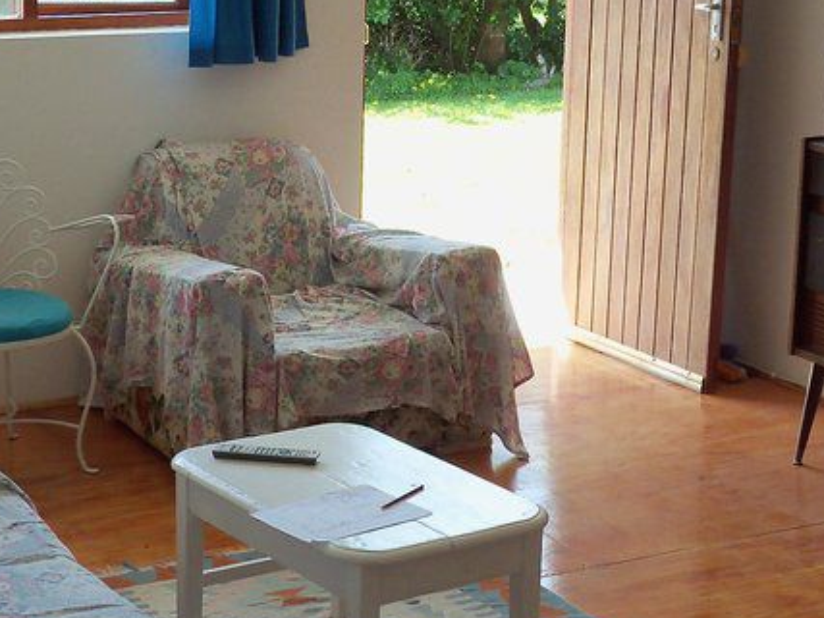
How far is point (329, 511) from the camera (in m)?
3.822
